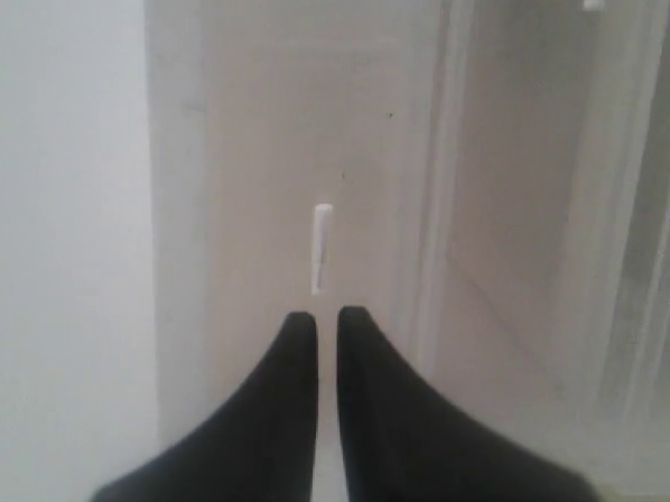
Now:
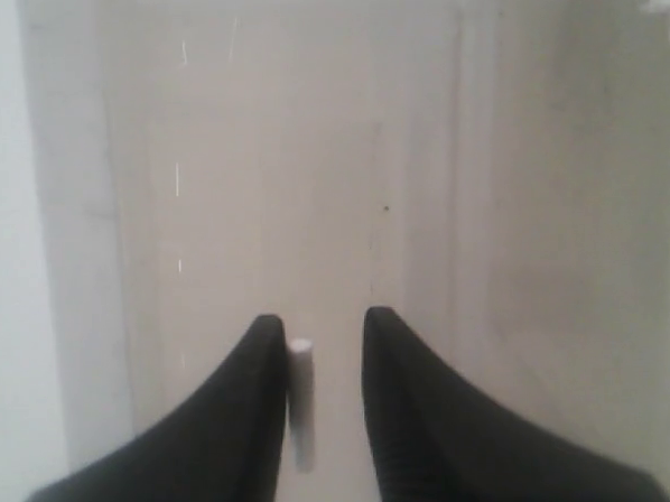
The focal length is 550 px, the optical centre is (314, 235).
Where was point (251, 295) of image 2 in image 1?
[289, 176]
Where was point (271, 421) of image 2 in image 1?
on the gripper
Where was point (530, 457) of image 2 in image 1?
on the gripper
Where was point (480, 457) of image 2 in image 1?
on the gripper
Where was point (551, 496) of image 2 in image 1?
on the gripper
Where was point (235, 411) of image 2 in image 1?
on the gripper
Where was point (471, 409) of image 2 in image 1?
on the gripper
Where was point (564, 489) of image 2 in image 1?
on the gripper
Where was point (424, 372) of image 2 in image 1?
on the gripper
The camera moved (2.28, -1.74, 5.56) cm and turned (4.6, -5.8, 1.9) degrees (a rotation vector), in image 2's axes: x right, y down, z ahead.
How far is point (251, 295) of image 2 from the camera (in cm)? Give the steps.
Same point in image 1: (289, 176)
Lens distortion: small
Without the rotation = (289, 176) rotated by (-4.6, 5.8, -1.9) degrees = (344, 220)
Shift in x = 344 - 251 = 93 px
Pixels from centre = 344 - 314 = 30 px
Depth = (focal length · move right - pixels from centre · move ahead) / shift = (550 · 2.28 - 30 · 5.56) / 93 = (1254 - 166.8) / 93 = 1087.2 / 93 = 11.7 cm
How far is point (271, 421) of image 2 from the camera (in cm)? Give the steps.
Same point in image 1: it moves with the camera, so can't triangulate
Estimated depth ≈ 10.5 cm
